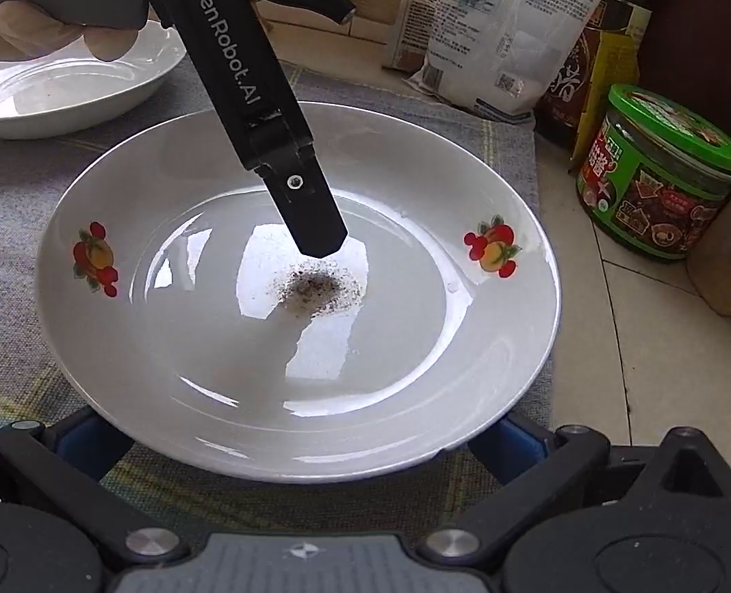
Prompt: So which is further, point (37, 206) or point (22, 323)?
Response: point (37, 206)

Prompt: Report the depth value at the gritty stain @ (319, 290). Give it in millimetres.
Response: 174

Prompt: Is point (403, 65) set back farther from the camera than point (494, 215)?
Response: yes

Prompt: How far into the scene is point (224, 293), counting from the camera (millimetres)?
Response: 168

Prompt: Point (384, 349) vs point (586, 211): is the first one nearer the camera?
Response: yes

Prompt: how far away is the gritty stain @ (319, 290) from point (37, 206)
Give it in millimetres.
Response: 153

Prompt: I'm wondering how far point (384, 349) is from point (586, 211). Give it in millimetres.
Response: 212

